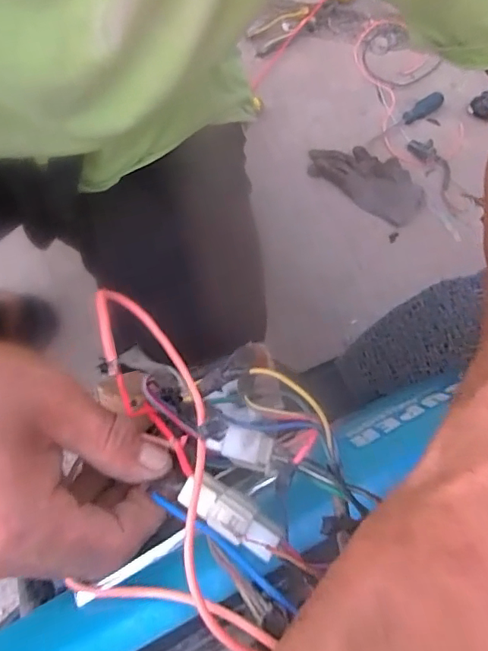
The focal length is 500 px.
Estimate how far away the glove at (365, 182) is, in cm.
85.0
